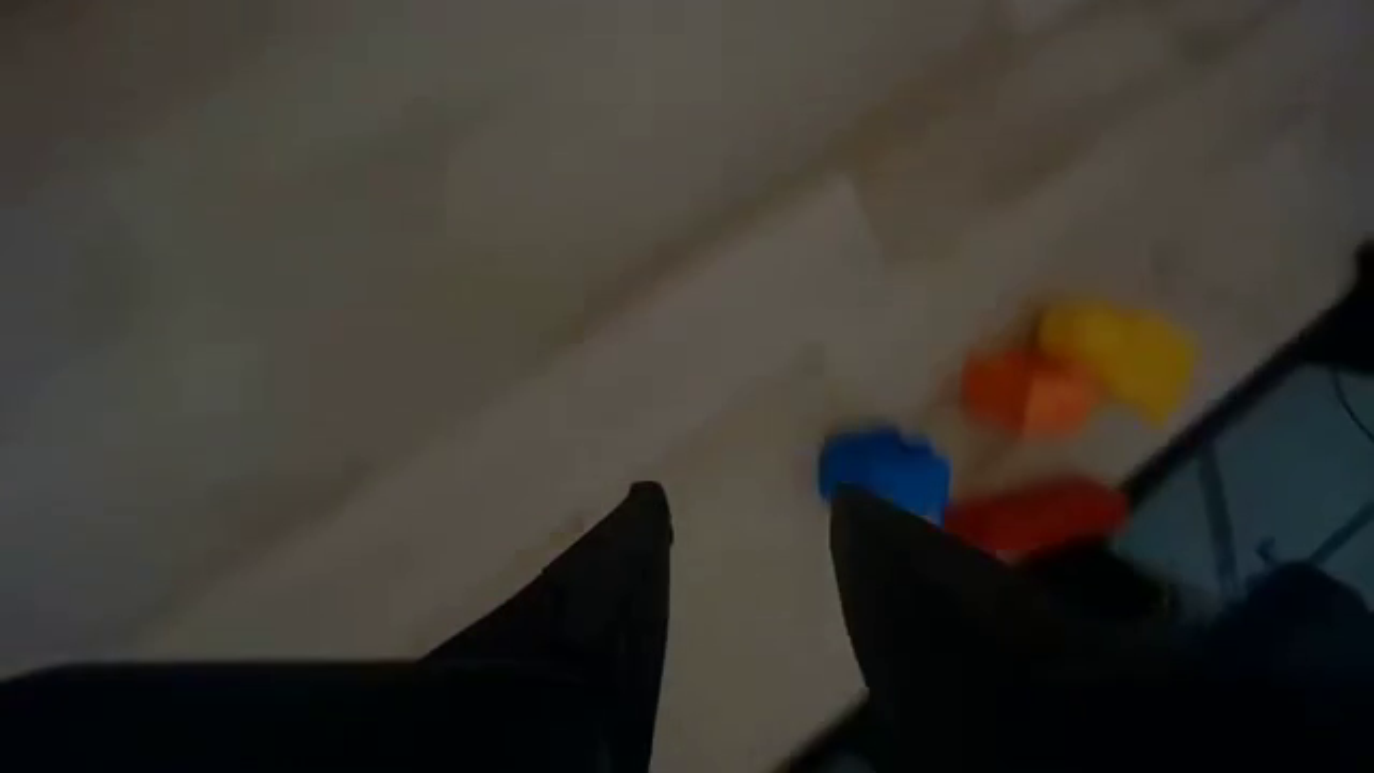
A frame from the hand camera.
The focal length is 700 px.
- What is the true length of the orange block at (x=1033, y=396), not its size in pixels?
- roughly 4.7 centimeters
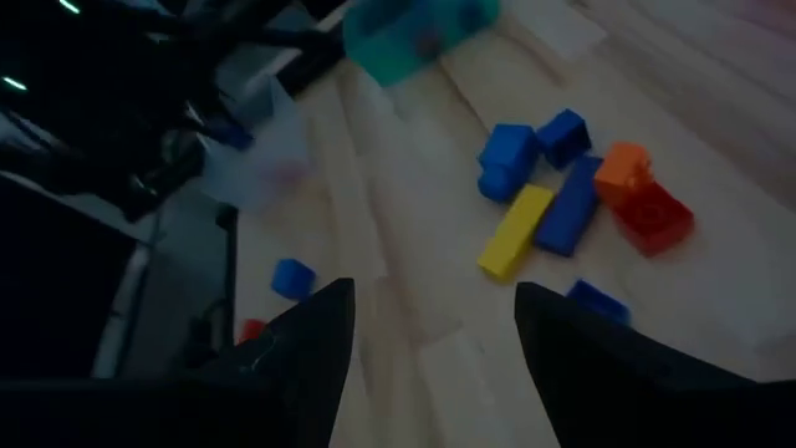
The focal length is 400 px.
- What is the true length of the yellow block at (x=510, y=243), not its size in pixels?
- roughly 7.6 centimeters
